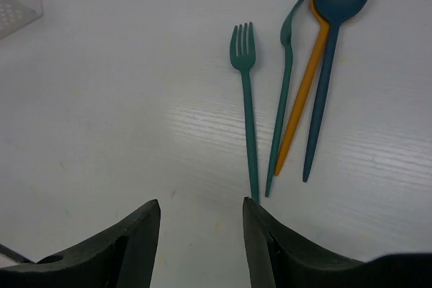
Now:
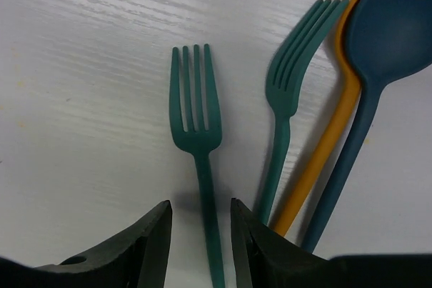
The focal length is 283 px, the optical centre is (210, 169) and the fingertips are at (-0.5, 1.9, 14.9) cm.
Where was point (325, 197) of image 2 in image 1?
[316, 102]
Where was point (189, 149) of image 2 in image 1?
[238, 67]
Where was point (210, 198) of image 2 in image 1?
[249, 103]
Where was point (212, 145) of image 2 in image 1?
[250, 63]
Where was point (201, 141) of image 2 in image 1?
[244, 61]
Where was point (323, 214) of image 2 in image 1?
[316, 114]
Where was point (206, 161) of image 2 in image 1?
[248, 76]
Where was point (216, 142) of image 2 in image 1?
[252, 61]
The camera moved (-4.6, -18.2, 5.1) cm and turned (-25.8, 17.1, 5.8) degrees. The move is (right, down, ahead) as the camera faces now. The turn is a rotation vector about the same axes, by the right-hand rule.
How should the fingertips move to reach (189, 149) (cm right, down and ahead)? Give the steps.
In image 1: (238, 67)
Lens distortion: small
With the camera's turn undone = (238, 67) rotated by (25.8, -17.1, -5.8) degrees = (123, -125)
Disparity in y = -125 − 149 = -274 px
Pixels from centre = -125 − 169 = -294 px
Depth = (focal length × move down − pixels from centre × move ahead) ÷ disparity = (283 × (-18.2) − (-294) × 5.1) ÷ (-274) = (-5150.6 − (-1499.4)) ÷ (-274) = -3651.2 ÷ (-274) = 13.3 cm
Right of the camera = (x − centre x) × depth ÷ focal length = (189 − 210) × 13.3 ÷ 283 = -1.0 cm
Down from the camera = (y − centre y) × depth ÷ focal length = (149 − 169) × 13.3 ÷ 283 = -0.9 cm
Offset = (right, down, depth) − fingertips = (-1.0, -0.9, 13.3) − (-0.5, 1.9, 14.9) = (-0.5, -2.8, -1.6) cm
Between the fingers? no
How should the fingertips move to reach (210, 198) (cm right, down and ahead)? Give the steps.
In image 1: (249, 103)
Lens distortion: small
With the camera's turn undone = (249, 103) rotated by (25.8, -17.1, -5.8) degrees = (145, -62)
Disparity in y = -62 − 198 = -260 px
Pixels from centre = -62 − 169 = -231 px
Depth = (focal length × move down − pixels from centre × move ahead) ÷ disparity = (283 × (-18.2) − (-231) × 5.1) ÷ (-260) = (-5150.6 − (-1178.1)) ÷ (-260) = -3972.5 ÷ (-260) = 15.3 cm
Right of the camera = (x − centre x) × depth ÷ focal length = (210 − 210) × 15.3 ÷ 283 = 0.0 cm
Down from the camera = (y − centre y) × depth ÷ focal length = (198 − 169) × 15.3 ÷ 283 = 1.6 cm
Offset = (right, down, depth) − fingertips = (0.0, 1.6, 15.3) − (-0.5, 1.9, 14.9) = (0.5, -0.3, 0.4) cm
Between the fingers? maybe
